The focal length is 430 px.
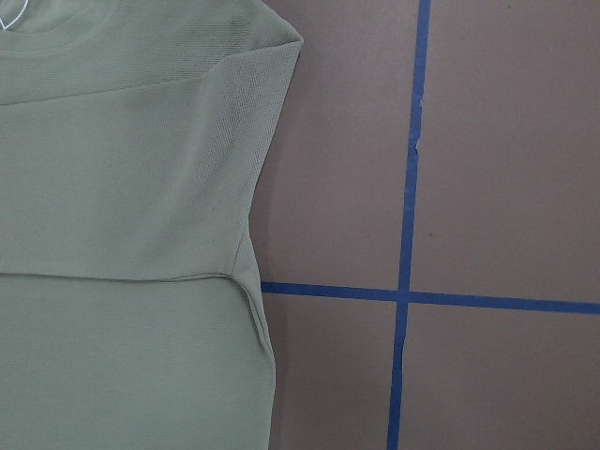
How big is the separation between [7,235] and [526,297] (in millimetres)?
468

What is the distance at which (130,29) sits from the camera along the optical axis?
0.393 m

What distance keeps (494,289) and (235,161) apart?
0.257 metres

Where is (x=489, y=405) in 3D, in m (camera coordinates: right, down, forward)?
(0.168, 0.162, 0.385)

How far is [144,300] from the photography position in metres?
0.389

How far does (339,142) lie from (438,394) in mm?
242

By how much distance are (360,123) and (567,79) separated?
18.9 cm

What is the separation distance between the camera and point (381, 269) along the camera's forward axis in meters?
0.387

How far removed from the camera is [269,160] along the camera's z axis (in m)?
0.392

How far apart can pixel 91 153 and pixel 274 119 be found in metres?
0.168

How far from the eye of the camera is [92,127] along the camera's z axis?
39.1 cm

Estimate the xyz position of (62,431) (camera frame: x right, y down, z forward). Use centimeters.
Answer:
(-21.4, 18.7, 38.7)

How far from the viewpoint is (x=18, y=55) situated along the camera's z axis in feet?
1.291

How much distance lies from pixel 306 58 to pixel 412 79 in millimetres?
98

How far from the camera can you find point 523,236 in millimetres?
386

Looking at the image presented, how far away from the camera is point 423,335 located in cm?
38.6

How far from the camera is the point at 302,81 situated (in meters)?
0.392

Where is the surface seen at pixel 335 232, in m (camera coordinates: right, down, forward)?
(0.030, 0.008, 0.389)
